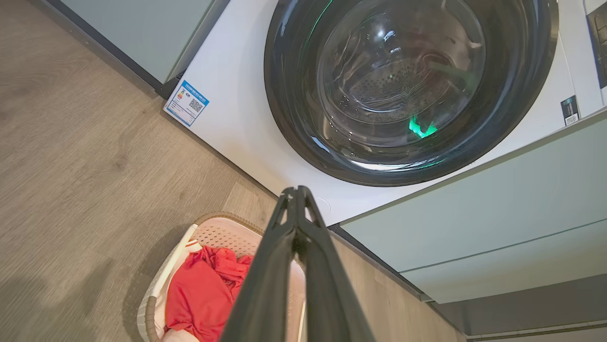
1. At what distance from the camera does the surface at 329,184 appear?
From the lens, the surface at 329,184 is about 25.8 inches away.
2. At what distance from the camera does the surface at 549,114 appear?
From the lens, the surface at 549,114 is about 17.9 inches away.
3. At what distance from the camera does the surface at 482,318 appear?
From the lens, the surface at 482,318 is about 47.6 inches away.
